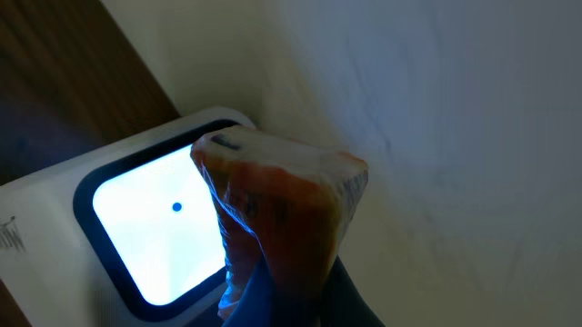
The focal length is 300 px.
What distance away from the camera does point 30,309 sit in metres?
0.110

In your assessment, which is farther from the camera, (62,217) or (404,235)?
(404,235)

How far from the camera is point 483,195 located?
0.510ft

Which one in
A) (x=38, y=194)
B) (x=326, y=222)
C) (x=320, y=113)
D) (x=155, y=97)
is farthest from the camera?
(x=155, y=97)

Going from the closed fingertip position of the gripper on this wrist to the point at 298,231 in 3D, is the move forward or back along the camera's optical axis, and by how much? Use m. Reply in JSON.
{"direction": "back", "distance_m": 0.027}

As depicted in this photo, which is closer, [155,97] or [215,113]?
[215,113]

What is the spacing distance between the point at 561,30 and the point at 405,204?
0.109 m

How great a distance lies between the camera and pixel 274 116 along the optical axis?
7.39 inches

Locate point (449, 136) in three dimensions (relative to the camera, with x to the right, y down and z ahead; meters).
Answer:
(0.081, -0.013, 0.147)

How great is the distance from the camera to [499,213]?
0.516ft

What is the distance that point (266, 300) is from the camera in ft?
0.210

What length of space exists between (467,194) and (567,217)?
0.043 m

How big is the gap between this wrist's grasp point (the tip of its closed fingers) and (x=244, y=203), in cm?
3.3

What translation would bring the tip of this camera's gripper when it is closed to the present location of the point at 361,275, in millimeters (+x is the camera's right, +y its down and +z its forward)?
(59, 57, 144)

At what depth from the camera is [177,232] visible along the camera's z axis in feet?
0.434

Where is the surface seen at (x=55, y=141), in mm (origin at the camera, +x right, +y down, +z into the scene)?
(-133, -12, 167)

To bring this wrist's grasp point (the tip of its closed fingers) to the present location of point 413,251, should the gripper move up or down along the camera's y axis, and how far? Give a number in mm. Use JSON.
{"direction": "down", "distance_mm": 26}

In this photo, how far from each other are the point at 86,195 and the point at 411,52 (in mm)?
151

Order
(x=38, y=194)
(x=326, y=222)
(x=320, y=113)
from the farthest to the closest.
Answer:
(x=320, y=113) → (x=38, y=194) → (x=326, y=222)

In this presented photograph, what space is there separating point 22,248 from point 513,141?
206 mm

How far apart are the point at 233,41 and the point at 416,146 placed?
118 millimetres

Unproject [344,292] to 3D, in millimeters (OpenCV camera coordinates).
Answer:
(12, 29, 66)

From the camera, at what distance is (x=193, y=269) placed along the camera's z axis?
0.134 meters

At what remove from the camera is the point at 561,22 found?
107 mm

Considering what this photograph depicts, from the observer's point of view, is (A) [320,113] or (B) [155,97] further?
(B) [155,97]

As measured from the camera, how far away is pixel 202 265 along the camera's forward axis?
13.6 centimetres

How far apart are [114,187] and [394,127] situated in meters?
0.136
